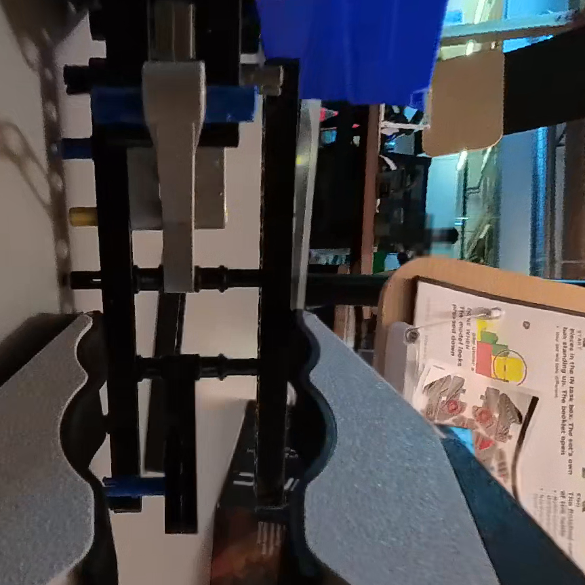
- How far do you reckon the point at [487, 546] is from the point at [560, 468]? Report lengths in inches. A rough figure will do.
= 17
- Quick check: how far is the point at [9, 350] from the point at [200, 308]? Report lengths in inches. A rough figure will do.
= 6
- How do the point at [560, 468] and the point at [9, 350] compare, which is closer to the camera?
= point at [9, 350]
- Camera-to-point at [487, 546] range? Report lengths in inches. A rough figure will do.
= 3
